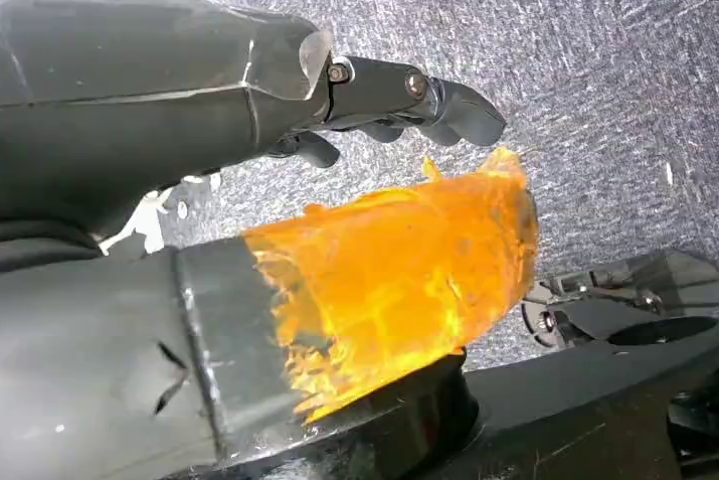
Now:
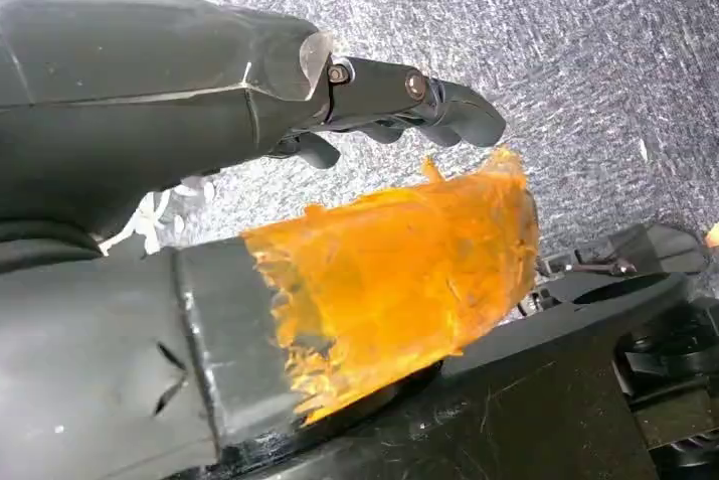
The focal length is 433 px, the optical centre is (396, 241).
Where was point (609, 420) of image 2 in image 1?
out of view
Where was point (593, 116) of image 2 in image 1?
[619, 135]
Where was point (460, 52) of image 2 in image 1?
[485, 59]
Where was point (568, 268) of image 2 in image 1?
[582, 289]
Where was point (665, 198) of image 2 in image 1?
[688, 225]
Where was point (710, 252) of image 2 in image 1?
out of view
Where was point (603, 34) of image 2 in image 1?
[637, 52]
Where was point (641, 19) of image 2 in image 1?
[677, 39]
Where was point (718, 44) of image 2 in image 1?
out of view
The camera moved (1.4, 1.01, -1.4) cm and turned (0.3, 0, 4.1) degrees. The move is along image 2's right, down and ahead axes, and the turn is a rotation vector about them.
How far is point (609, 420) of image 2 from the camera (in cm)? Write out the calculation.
Same point in image 1: out of view, so can't triangulate
Depth ≈ 14.2 cm
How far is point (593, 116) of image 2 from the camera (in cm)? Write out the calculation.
Same point in image 1: (619, 135)
Lens distortion: small
Corrected for the turn = (619, 135) rotated by (-0.3, 0, -4.1) degrees = (611, 122)
Parallax in x = 611 - 593 = 18 px
Pixels from centre = 611 - 396 = 215 px
Depth = (focal length · move right - pixels from centre · move ahead) / parallax = (433 · 1.4 - 215 · (-1.4)) / 18 = (606.2 - (-301)) / 18 = 907.2 / 18 = 50.4 cm
